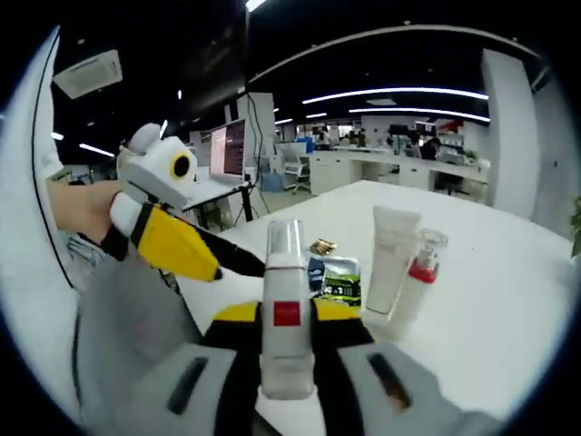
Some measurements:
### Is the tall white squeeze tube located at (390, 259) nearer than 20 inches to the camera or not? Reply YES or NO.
YES

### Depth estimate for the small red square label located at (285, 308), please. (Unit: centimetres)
9.7 centimetres

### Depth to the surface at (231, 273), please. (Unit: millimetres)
407 millimetres

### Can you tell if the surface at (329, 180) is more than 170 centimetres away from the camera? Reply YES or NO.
YES

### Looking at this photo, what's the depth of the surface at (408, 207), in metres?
0.678 metres

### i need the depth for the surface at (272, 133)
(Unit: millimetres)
4442 millimetres

